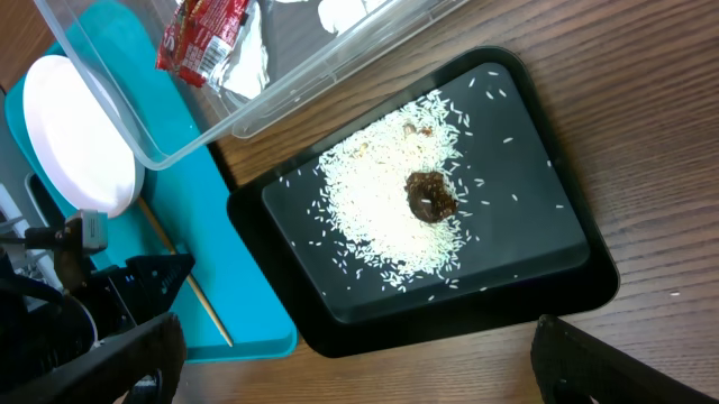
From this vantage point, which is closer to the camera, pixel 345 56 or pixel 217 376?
pixel 345 56

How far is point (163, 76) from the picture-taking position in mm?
361

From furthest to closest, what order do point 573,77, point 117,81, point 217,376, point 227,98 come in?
1. point 217,376
2. point 117,81
3. point 227,98
4. point 573,77

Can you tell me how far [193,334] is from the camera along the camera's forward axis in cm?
50.1

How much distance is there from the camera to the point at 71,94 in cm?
41.3

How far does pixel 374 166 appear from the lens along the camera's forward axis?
30.4 cm

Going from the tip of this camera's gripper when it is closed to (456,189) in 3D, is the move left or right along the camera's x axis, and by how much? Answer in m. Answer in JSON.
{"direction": "right", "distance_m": 0.078}

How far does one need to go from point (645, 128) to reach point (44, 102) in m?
0.588

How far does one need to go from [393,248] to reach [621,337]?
0.189m

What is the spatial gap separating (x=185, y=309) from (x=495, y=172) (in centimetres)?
42.9

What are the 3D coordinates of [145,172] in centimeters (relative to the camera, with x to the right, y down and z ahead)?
(-24.6, -3.3, 42.3)

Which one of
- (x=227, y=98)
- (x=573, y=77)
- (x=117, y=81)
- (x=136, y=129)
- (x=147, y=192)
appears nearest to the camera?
(x=573, y=77)

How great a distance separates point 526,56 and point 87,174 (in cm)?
49.8

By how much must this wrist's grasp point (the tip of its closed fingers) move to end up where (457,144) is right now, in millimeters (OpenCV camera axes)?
(76, -77, 177)

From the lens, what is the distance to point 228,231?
403mm

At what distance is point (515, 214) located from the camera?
10.83 inches

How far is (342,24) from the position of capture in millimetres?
255

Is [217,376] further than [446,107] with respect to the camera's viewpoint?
Yes

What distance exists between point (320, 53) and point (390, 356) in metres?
0.310

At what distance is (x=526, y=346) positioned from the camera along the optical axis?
313 mm

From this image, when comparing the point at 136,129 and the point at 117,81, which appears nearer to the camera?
the point at 136,129

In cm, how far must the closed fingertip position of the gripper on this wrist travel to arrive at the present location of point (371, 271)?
25.3

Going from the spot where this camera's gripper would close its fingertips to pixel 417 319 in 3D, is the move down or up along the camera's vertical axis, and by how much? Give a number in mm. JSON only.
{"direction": "down", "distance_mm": 74}

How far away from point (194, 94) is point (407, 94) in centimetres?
20.8

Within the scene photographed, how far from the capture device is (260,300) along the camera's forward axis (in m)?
0.422

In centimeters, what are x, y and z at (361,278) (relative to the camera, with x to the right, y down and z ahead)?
(0.5, 7.6, 35.4)

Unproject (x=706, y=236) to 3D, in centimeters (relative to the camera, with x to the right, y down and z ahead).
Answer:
(22.7, 2.3, 23.5)
